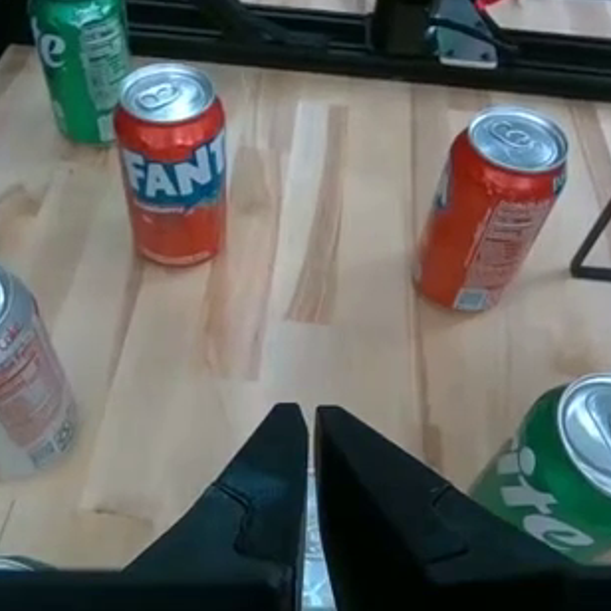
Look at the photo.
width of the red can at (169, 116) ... 60 mm.
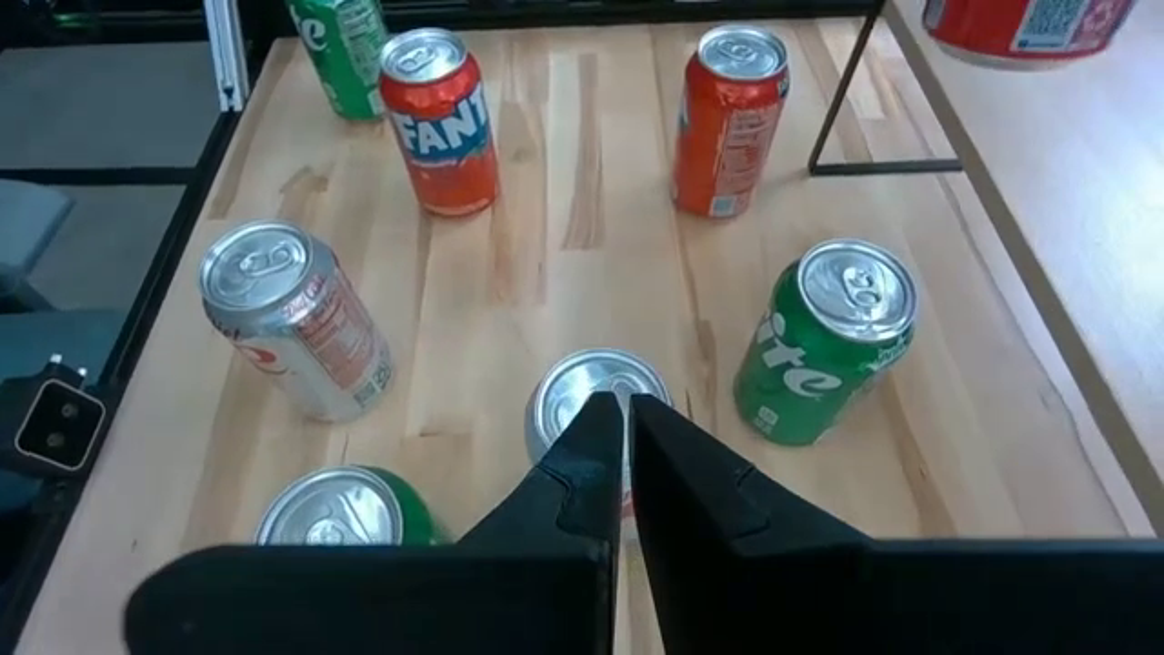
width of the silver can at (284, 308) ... 62 mm.
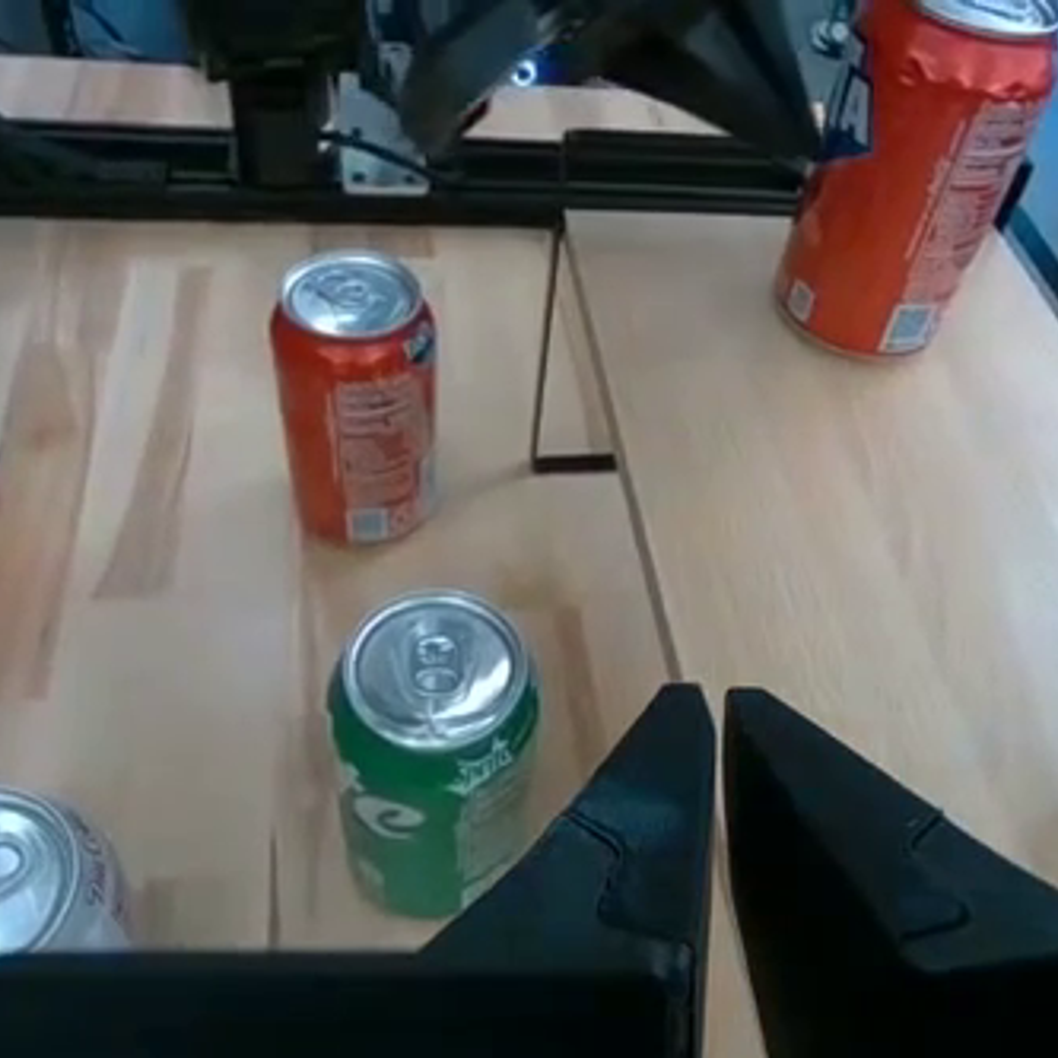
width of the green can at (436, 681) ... 56 mm.
